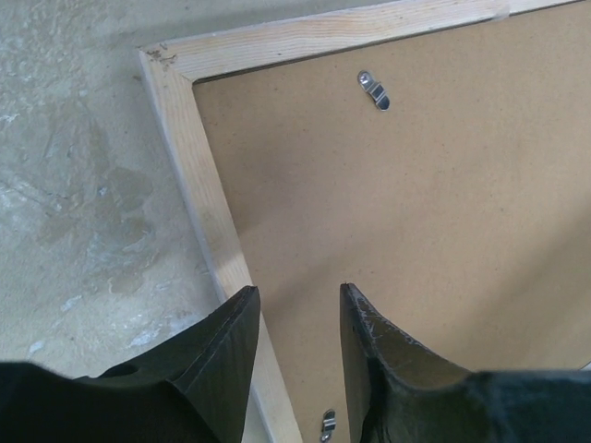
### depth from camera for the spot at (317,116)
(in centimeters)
About 19.1 centimeters from the camera.

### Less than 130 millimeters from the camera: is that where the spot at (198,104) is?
no

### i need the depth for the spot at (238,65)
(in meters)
Somewhere near 0.171 meters.

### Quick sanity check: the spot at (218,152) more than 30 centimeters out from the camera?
no

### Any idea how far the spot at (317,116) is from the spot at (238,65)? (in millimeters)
I'd say 43 millimeters.

